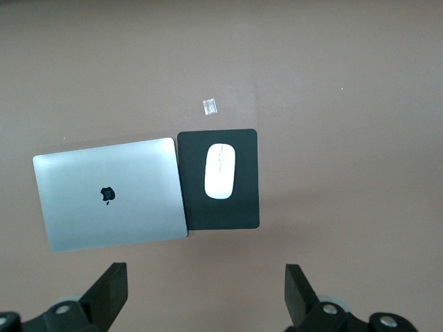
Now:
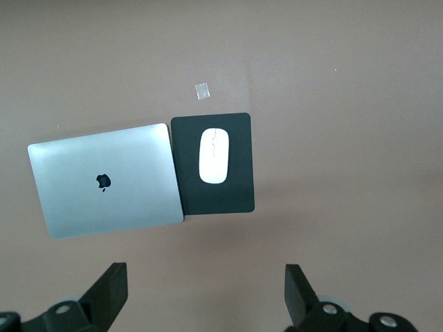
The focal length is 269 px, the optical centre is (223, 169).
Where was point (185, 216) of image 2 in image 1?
[188, 231]
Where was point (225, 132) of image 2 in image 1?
[232, 148]
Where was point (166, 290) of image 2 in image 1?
[167, 307]
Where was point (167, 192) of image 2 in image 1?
[171, 207]
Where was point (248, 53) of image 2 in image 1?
[255, 70]
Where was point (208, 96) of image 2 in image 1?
[215, 112]
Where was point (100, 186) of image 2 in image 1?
[104, 199]
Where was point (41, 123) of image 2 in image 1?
[48, 134]
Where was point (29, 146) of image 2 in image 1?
[34, 158]
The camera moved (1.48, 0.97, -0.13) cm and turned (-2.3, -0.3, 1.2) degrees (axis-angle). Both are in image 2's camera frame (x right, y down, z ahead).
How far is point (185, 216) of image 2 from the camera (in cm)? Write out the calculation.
In image 1: (188, 231)
Lens distortion: small
With the camera's turn undone = (188, 231) rotated by (2.3, 0.3, -1.2) degrees = (191, 220)
Parallax in x = 191 − 185 = 6 px, too small to triangulate
Depth by eye ≈ 57.6 cm
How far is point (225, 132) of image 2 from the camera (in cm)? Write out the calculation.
In image 1: (232, 148)
Lens distortion: small
With the camera's turn undone = (232, 148) rotated by (2.3, 0.3, -1.2) degrees = (233, 137)
Parallax in x = 233 − 225 = 8 px, too small to triangulate
Depth by eye ≈ 54.0 cm
